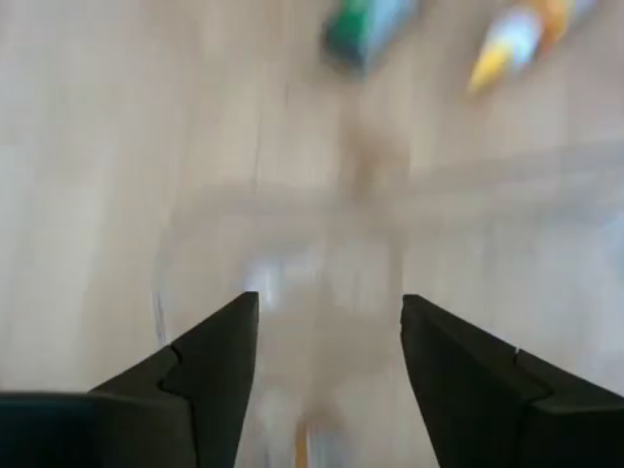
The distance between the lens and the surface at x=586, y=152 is 10.6 in.
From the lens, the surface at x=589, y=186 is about 10.4 in away.
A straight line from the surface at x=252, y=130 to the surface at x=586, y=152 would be 8.2 in long.
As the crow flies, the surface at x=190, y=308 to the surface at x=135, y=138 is 4.5 in.
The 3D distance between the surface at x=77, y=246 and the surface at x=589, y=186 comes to 12.4 in.
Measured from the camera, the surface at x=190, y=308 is 9.7 in away.
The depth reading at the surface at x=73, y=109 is 10.4 in.
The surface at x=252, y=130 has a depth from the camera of 10.4 in.
